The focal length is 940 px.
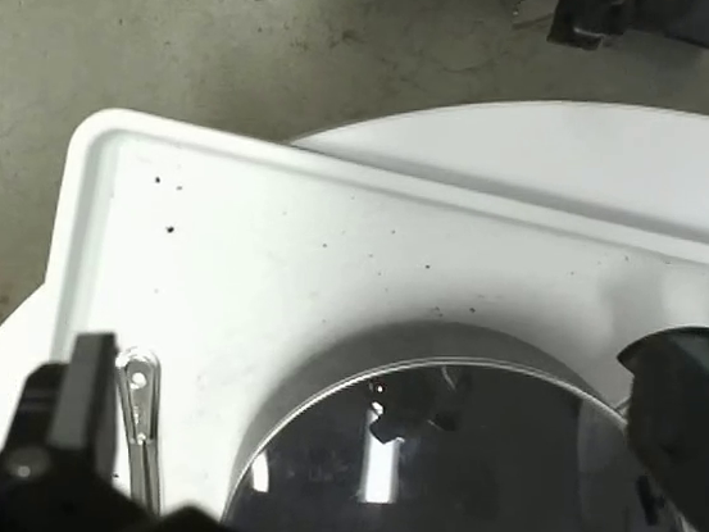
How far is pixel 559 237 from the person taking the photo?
60.6cm

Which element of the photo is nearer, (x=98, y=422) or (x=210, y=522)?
(x=210, y=522)

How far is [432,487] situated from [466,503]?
2.1 centimetres

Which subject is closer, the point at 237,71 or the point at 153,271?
the point at 153,271

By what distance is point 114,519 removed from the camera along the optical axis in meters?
0.102

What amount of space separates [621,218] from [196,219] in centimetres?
26.1

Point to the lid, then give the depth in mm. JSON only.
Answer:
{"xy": [475, 465], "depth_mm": 585}

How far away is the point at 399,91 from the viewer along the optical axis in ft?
4.990

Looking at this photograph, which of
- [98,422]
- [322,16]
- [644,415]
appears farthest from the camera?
[322,16]

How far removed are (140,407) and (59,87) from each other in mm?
1035

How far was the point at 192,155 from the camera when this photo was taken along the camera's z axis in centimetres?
60.1

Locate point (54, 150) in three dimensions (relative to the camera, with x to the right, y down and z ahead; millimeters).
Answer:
(-509, -198, 1547)

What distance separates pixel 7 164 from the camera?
155.2cm

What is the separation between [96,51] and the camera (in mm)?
1508

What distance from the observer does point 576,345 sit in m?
0.620

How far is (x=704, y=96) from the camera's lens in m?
1.518

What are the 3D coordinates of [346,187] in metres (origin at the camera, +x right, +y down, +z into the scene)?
(-0.006, -0.049, 0.600)

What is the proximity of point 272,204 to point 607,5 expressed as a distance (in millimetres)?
245
